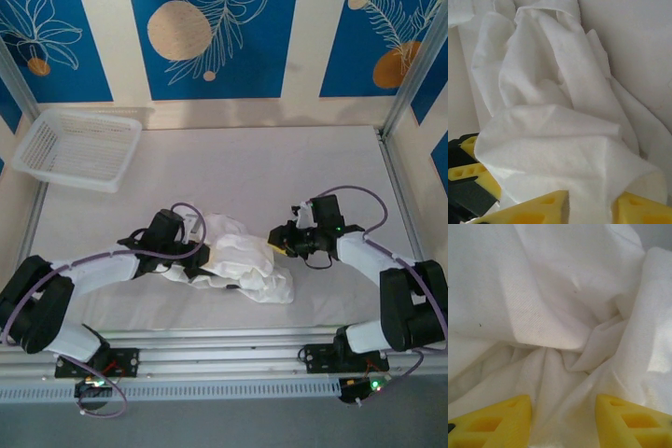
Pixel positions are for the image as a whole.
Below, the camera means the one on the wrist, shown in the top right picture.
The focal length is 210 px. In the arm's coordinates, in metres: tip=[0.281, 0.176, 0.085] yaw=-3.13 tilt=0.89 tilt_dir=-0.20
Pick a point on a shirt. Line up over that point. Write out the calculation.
Shirt: pixel (553, 141)
Spot straight below the gripper: (601, 195)
Error right in the image ≈ -0.033 m
Error up in the image ≈ 0.018 m
Image right, in the arm's axes = (cos(yaw), sin(yaw)) = (cos(-3.13), sin(-3.13)) = (-1.000, -0.012)
Image up, in the arm's axes = (-sin(yaw), cos(yaw)) = (0.012, -1.000)
Move = error right × image right + error up × image up = -0.033 × (-1.000, -0.012) + 0.018 × (0.012, -1.000) = (0.033, -0.018) m
Goal = tip + move = (0.281, 0.176) + (0.033, -0.018) = (0.314, 0.158) m
Length of the move = √(0.033² + (-0.018)²) = 0.038 m
Lined up before moving (within 0.02 m)? 0.038 ≥ 0.02, so no
